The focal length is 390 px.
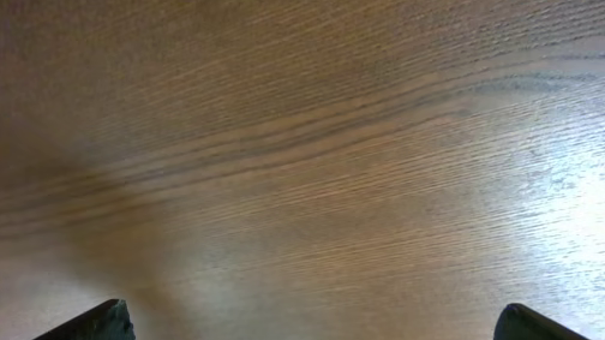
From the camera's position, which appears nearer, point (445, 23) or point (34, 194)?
point (445, 23)

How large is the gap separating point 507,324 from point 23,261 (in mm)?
363

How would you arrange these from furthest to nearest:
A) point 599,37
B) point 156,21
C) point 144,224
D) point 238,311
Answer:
point 238,311
point 144,224
point 156,21
point 599,37

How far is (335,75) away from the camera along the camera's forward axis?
0.21 m

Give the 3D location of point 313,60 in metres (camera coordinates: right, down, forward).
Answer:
(0.006, -0.058, 0.209)

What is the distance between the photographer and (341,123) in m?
0.22

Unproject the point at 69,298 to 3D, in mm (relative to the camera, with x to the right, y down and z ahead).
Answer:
(-199, 110, 333)

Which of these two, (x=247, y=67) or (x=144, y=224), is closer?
(x=247, y=67)

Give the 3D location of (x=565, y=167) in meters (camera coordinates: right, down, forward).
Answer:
(0.147, -0.001, 0.212)

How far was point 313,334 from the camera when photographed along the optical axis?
304 mm

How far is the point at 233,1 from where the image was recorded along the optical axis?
20.3cm

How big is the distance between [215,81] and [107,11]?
0.223ft

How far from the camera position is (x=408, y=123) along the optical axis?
0.22 meters

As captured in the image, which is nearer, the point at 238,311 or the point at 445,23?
the point at 445,23

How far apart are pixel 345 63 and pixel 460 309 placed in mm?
189

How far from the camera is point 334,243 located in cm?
26.1

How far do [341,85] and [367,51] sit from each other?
2.3 cm

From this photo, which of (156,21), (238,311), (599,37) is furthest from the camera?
(238,311)

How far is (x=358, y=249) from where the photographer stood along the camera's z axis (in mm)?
260

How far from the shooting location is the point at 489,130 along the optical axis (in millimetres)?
210

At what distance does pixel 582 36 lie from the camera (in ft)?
0.60

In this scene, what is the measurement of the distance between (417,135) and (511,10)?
0.07 meters

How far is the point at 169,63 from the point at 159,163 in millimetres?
67
